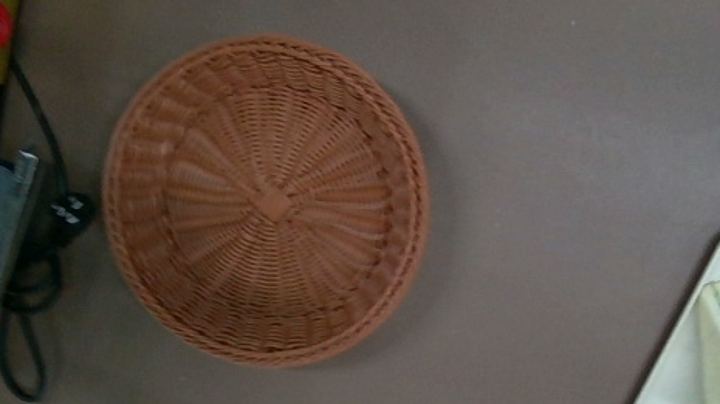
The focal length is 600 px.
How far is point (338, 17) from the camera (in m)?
0.550
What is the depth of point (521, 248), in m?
0.580
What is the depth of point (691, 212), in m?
0.568
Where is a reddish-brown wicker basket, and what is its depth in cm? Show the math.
Position in the image: (265, 194)
Opposite edges: (266, 36), (266, 364)
Size in pixels = 364 - 36 = 328 px
Real size ≈ 28.9 cm
Depth = focal length * real size / size in pixels = 600 * 28.9 / 328 = 52.9 cm
